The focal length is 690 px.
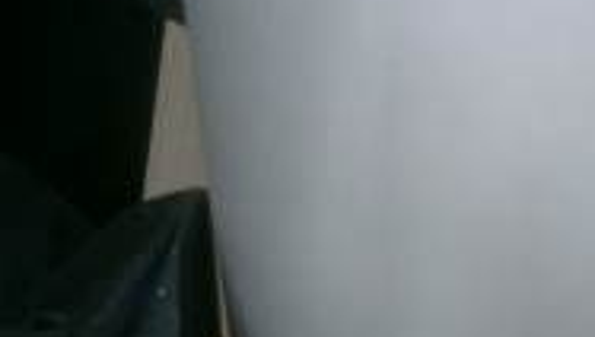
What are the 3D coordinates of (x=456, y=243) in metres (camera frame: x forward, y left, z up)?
(0.064, -0.015, -0.007)

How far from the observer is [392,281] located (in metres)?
0.066

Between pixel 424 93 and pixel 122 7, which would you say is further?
pixel 122 7

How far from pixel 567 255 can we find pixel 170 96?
12.7cm

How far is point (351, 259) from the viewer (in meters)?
0.068

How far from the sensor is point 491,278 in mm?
63

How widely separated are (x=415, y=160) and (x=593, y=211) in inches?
0.71

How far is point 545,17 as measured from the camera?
0.062 meters

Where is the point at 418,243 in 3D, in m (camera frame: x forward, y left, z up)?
(0.065, -0.012, -0.007)

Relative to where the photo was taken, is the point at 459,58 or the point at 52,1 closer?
the point at 459,58

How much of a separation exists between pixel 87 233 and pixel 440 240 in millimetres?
214

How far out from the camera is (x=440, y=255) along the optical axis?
0.210ft

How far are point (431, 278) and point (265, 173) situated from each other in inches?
0.79

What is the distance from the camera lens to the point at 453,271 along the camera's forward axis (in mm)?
64

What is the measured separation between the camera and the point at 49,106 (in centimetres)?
26.9

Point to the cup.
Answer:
(443, 192)

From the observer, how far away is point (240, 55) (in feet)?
0.240

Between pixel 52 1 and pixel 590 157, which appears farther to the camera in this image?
pixel 52 1
